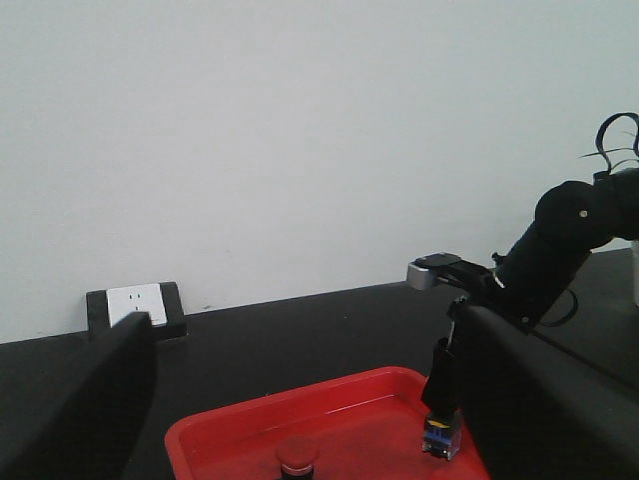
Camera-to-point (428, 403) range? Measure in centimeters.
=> 52.2
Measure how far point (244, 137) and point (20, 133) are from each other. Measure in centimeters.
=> 35.0
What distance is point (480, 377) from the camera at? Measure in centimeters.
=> 9.9
